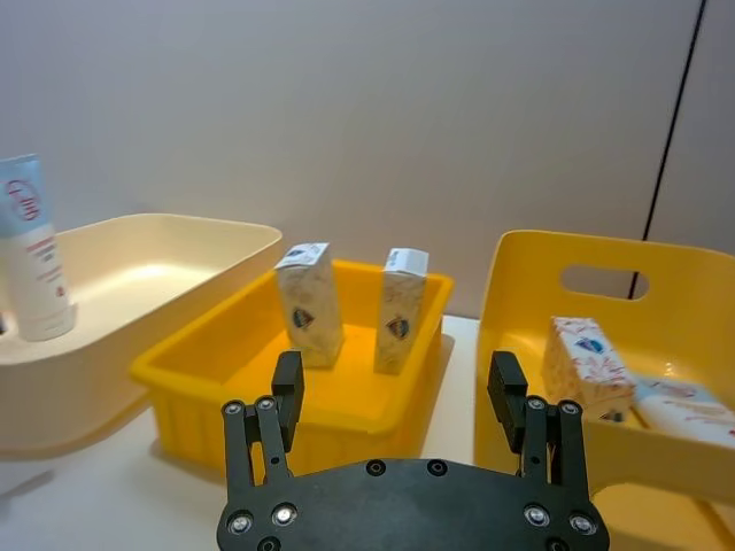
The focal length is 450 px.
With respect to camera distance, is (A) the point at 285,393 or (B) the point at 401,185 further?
(B) the point at 401,185

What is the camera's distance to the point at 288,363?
0.160m

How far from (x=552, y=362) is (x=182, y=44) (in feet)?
1.736

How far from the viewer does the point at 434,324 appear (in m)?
0.354

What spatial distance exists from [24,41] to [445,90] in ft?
1.868

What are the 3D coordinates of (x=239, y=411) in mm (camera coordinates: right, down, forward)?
(-41, 43, 144)

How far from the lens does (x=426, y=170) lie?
485 millimetres

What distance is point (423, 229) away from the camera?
0.509m

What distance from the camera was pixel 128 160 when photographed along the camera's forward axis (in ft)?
2.011

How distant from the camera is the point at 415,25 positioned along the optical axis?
43.8cm

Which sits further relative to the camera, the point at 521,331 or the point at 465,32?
the point at 521,331

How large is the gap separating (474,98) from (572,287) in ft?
0.725

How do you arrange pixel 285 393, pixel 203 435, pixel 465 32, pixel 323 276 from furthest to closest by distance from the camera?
1. pixel 465 32
2. pixel 323 276
3. pixel 203 435
4. pixel 285 393

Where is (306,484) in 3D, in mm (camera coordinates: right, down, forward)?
(-16, 54, 116)

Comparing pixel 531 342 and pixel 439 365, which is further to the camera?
pixel 531 342

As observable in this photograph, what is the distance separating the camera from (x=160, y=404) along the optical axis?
29.0cm

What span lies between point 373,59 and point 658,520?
1.487 ft

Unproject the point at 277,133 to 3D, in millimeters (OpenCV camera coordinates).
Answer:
(-108, -166, 526)

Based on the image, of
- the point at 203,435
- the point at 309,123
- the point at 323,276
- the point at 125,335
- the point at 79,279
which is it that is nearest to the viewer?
the point at 203,435

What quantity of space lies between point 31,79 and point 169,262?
1.036 ft

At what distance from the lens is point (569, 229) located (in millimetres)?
458

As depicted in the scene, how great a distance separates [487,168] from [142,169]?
17.93 inches

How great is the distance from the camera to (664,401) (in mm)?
354
